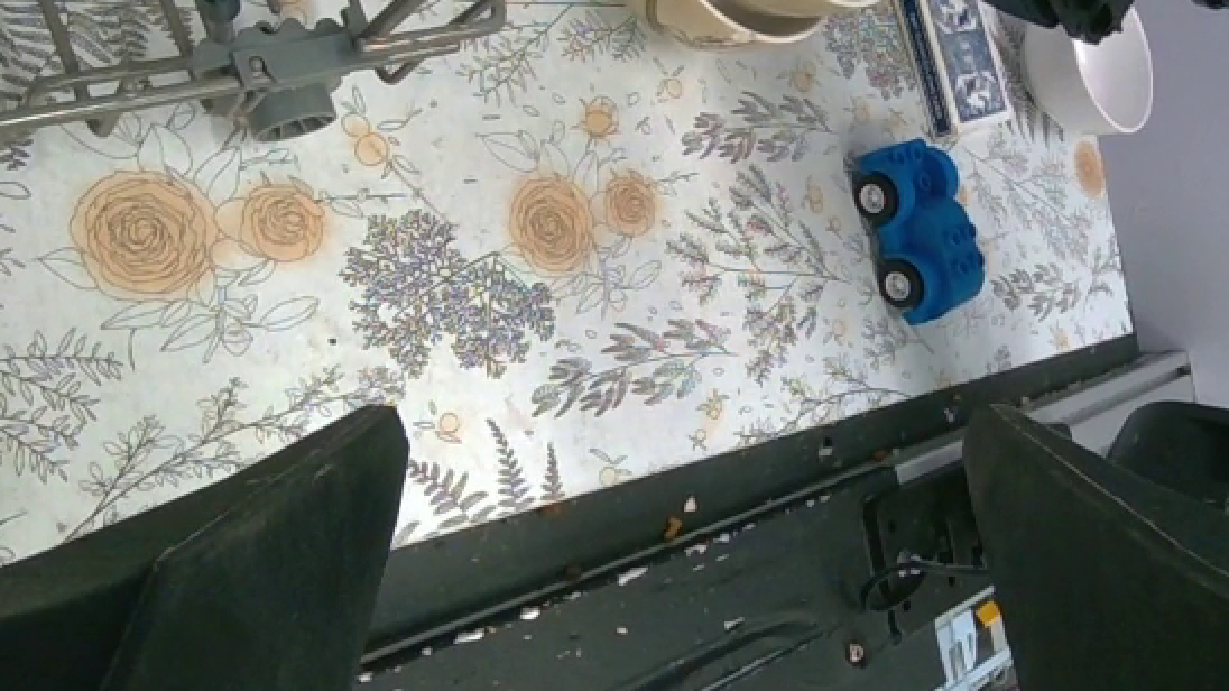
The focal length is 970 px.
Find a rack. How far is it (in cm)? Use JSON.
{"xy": [261, 70], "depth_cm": 23.8}
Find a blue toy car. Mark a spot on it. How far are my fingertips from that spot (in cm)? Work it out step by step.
Where the fingertips would meet: at (690, 414), depth ~ 14.9 cm
Blue toy car: at (913, 214), depth ~ 50.7 cm
Forward = object depth - fingertip depth = 50.7 - 14.9 = 35.8 cm
Right of the fingertips ~ 11.2 cm
Down from the fingertips ~ -6.0 cm
Straight-line distance = sqrt(forward**2 + right**2 + down**2) = sqrt(35.8**2 + 11.2**2 + (-6.0)**2) = 38.0 cm
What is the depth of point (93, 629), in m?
0.072
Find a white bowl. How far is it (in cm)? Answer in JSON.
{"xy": [1086, 79], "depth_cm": 66.3}
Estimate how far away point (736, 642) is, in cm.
42.0
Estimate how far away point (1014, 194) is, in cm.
62.7
